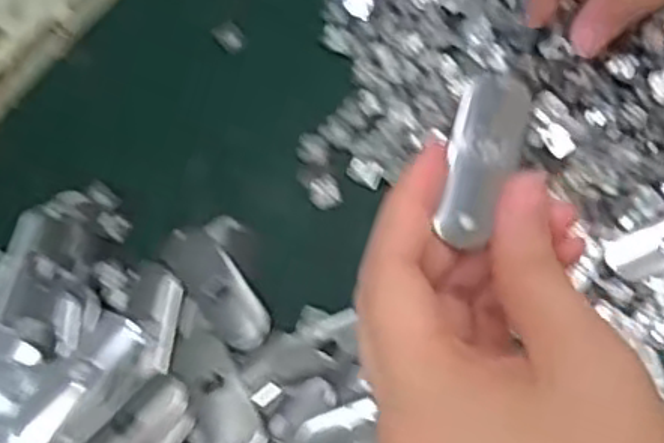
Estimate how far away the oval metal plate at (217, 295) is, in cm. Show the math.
Opposite edges: (205, 225), (244, 354)
Actual size ≈ 5.0 cm
Size in pixels = √((244 − 205)² + (354 − 225)²) = 135 px
Focal length ≈ 890 px
Depth = focal length × actual size ÷ size in pixels = 890 × 5.0 ÷ 135 = 33.0 cm
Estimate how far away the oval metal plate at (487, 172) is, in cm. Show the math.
Opposite edges: (502, 73), (460, 253)
Actual size ≈ 5.1 cm
Size in pixels = √((502 − 460)² + (253 − 73)²) = 185 px
Depth = focal length × actual size ÷ size in pixels = 890 × 5.1 ÷ 185 = 24.5 cm
